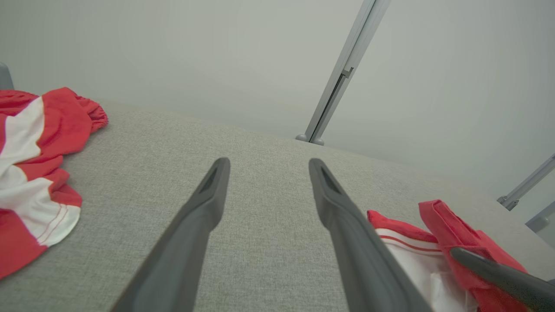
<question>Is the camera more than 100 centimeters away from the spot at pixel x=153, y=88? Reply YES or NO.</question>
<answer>NO</answer>
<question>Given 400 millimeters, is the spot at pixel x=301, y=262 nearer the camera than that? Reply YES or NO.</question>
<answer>YES</answer>
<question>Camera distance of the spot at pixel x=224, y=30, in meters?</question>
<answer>Looks like 0.578 meters.</answer>
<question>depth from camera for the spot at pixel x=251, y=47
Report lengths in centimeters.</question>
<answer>Close to 60.5 centimeters.</answer>
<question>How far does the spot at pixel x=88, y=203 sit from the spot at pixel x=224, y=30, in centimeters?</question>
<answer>Just about 54.0 centimeters.</answer>
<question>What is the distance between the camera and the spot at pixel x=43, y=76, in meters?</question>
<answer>Maybe 0.616 meters.</answer>
